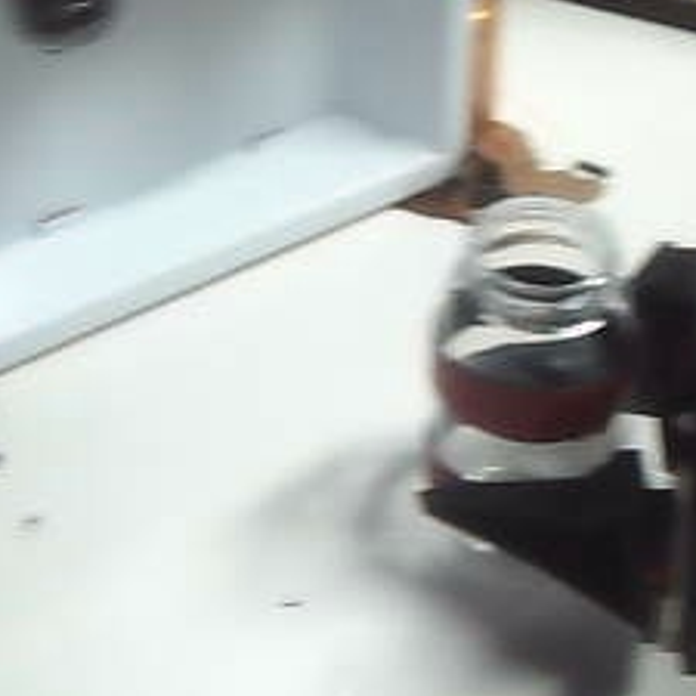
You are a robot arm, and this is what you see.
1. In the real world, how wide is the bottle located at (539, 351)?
0.057m wide.
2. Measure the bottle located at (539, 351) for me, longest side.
Maybe 0.083m.
